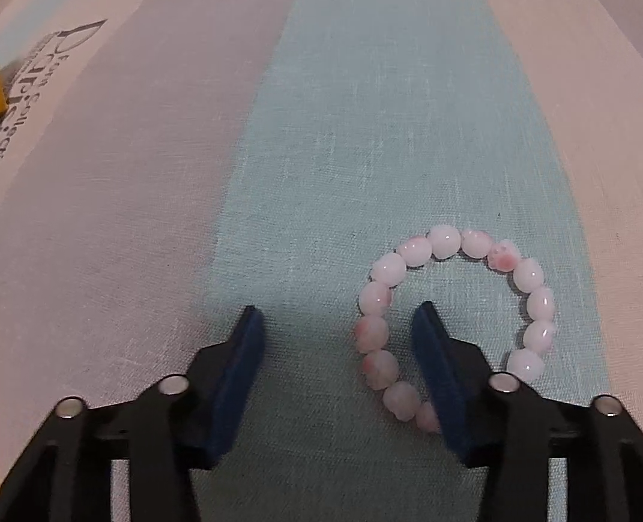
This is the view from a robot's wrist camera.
In camera coordinates, the spot at pixel (229, 314) has a depth of 4.8 in.
From the lens, the spot at pixel (520, 298) is about 4.6 in away.
Between the spot at pixel (520, 298) and the spot at pixel (220, 194), the distance is 4.8 in.
The spot at pixel (579, 204) and the spot at pixel (290, 332) sit about 5.1 in from each other.
